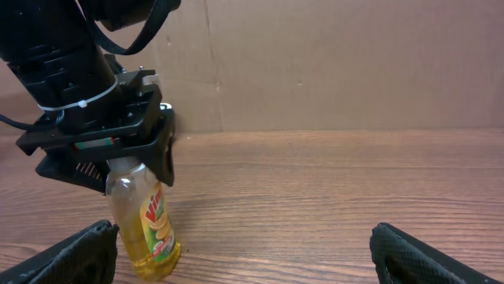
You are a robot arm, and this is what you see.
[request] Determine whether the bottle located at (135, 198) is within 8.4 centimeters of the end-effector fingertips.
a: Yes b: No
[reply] b: No
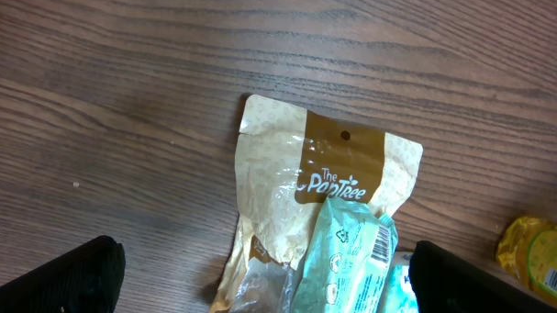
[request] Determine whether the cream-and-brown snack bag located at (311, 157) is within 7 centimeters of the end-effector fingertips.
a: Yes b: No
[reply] b: No
